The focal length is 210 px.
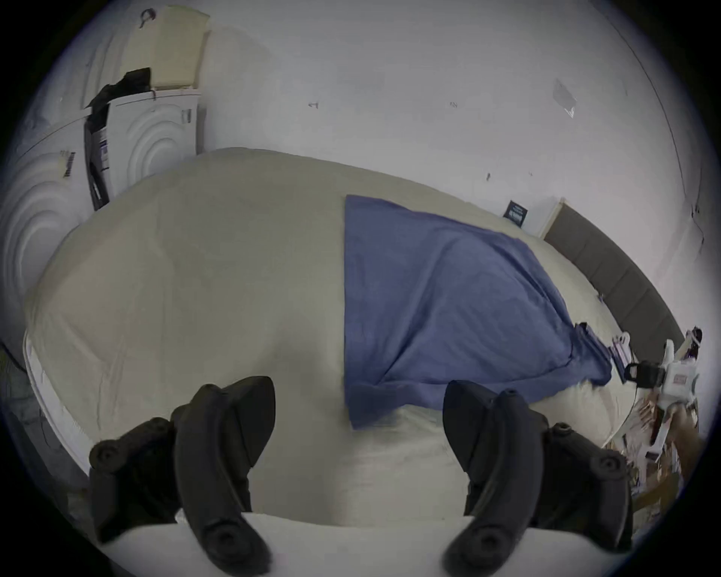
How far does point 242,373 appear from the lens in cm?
15.8

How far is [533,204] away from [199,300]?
1.624 meters

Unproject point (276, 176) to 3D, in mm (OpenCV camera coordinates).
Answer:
(-245, -325, 528)

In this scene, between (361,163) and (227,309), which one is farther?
(361,163)

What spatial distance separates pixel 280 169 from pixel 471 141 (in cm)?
93.5

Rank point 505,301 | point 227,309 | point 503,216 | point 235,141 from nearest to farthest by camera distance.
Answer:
point 227,309
point 505,301
point 235,141
point 503,216

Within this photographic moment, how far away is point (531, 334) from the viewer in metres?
0.292

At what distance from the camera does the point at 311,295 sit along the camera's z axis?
0.239m

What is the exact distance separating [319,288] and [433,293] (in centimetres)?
16.1

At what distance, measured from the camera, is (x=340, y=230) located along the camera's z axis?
1.193 ft

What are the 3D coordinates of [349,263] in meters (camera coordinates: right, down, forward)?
(-0.017, -0.037, 0.300)

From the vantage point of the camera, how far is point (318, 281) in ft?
0.847

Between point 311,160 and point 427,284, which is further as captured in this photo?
point 311,160

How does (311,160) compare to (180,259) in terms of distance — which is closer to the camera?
(180,259)

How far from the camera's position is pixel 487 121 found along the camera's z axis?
73.0 centimetres

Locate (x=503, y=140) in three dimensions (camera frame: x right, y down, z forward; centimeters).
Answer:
(76.3, -79.8, 78.6)

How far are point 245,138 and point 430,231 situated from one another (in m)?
1.070

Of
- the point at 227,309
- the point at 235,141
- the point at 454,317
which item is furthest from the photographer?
the point at 235,141

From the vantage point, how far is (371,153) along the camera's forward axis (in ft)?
2.972

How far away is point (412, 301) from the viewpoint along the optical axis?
27.4 centimetres

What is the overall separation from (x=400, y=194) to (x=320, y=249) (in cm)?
47.4

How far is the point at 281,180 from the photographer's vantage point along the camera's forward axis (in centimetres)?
50.7

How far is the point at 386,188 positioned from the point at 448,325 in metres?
0.586
